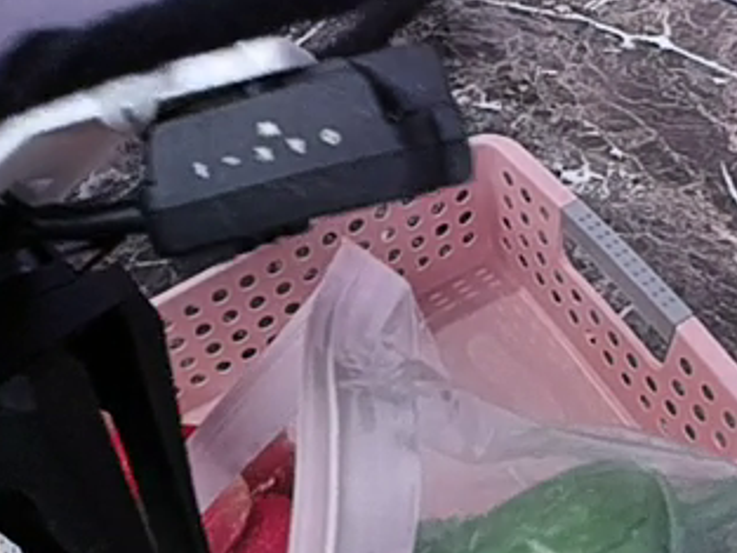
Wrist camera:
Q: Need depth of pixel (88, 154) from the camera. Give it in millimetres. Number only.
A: 133
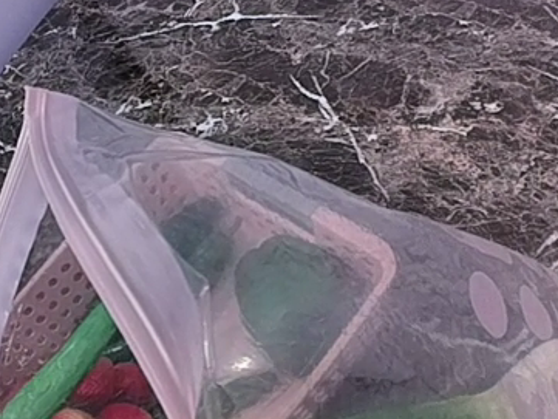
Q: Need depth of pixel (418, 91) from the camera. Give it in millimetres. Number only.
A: 453
